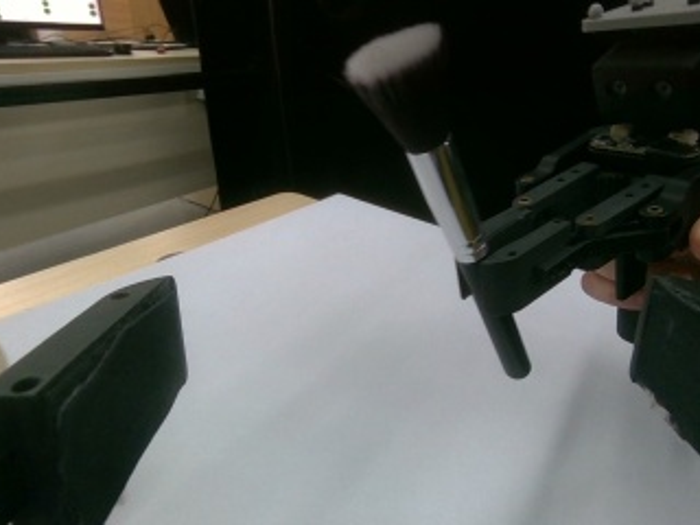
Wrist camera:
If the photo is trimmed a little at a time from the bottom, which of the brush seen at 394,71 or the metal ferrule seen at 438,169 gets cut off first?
the metal ferrule

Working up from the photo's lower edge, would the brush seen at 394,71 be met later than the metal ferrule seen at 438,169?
yes

